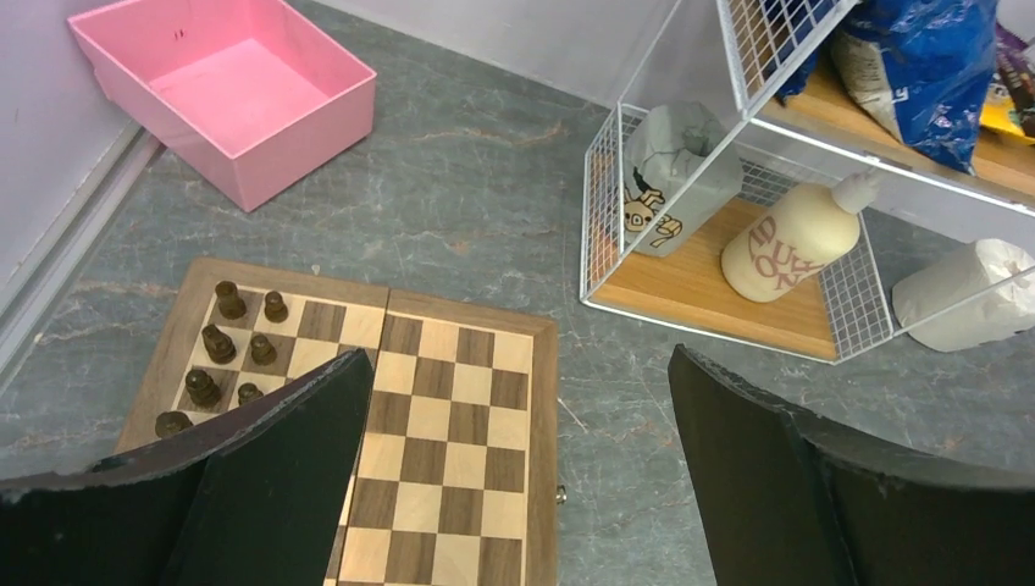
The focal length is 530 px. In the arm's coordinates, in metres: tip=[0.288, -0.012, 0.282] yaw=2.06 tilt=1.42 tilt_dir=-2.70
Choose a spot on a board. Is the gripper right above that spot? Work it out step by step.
Board: pixel (447, 521)
Where the gripper would land: (408, 502)
Gap right in the image ≈ 0.028 m
Gap up in the image ≈ -0.011 m
Image right, in the arm's axes = (cos(yaw), sin(yaw)) = (cos(2.06), sin(2.06)) = (-0.470, 0.883)
Image up, in the arm's axes = (-sin(yaw), cos(yaw)) = (-0.883, -0.470)
Move = gap right × image right + gap up × image up = 0.028 × (-0.470, 0.883) + (-0.011) × (-0.883, -0.470) = (-0.003, 0.030) m
Target = tip + move = (0.288, -0.012) + (-0.003, 0.030) = (0.285, 0.018) m
Distance to move = √((-0.003)² + 0.030²) = 0.030 m
Lined up (within 0.02 m)? 0.030 ≥ 0.02, so no
